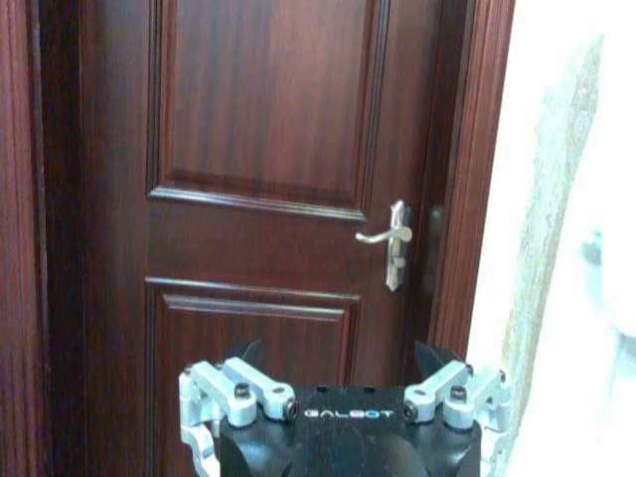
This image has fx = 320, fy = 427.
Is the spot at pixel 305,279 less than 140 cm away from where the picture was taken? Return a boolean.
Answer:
true
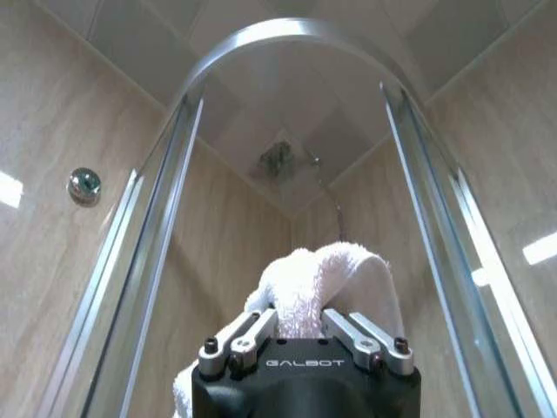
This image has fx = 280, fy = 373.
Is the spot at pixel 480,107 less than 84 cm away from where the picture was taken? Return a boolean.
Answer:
false
